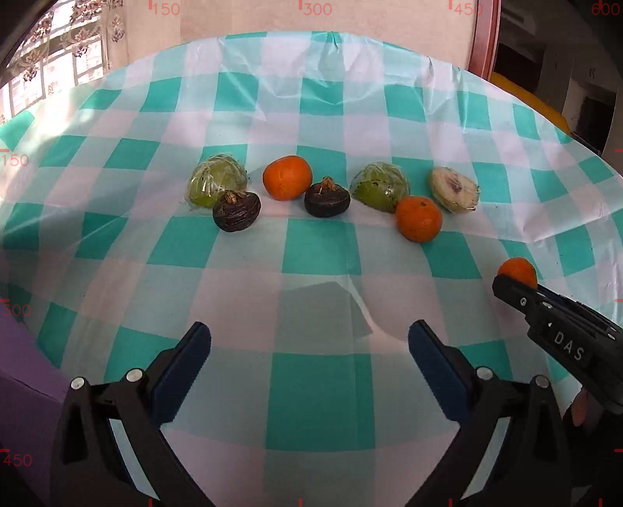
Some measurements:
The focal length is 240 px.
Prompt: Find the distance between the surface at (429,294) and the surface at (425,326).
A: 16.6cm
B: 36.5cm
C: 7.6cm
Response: C

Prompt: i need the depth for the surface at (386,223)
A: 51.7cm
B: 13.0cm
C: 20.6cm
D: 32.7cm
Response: C

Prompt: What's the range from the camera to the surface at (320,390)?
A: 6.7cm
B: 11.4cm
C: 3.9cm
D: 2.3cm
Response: B

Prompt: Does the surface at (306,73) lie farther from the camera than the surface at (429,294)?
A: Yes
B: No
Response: A

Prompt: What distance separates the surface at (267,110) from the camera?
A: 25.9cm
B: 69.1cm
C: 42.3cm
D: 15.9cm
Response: A

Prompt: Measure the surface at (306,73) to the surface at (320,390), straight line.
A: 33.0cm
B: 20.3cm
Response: A

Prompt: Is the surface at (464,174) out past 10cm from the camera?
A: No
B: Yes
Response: B

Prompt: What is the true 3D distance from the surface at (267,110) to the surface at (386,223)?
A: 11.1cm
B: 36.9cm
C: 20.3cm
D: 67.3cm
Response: C

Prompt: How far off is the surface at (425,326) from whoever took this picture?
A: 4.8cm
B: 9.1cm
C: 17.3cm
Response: B

